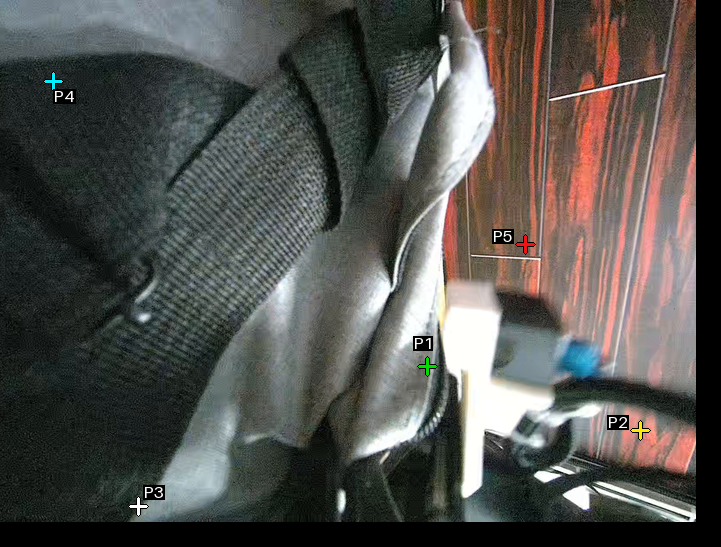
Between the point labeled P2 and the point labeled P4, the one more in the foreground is the point labeled P4.
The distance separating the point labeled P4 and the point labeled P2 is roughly 32.6 inches.
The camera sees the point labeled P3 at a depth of 2.8 inches.
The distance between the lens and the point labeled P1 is 3.9 inches.
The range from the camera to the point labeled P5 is 20.8 inches.
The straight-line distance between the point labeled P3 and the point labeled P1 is 3.5 inches.
